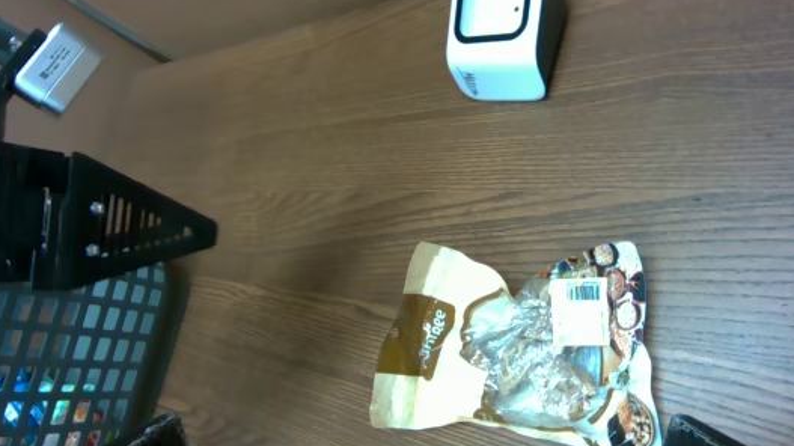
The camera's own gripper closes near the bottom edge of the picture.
Q1. Is the fingertip distance to the dried mushroom bag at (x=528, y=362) shorter than 400 mm?
A1. Yes.

Q2. Before grasping the white barcode label, should you move the gripper right?
A2. Yes.

Q3. Approach-axis distance from fingertips to the white barcode label, please.
A3. 247 mm.

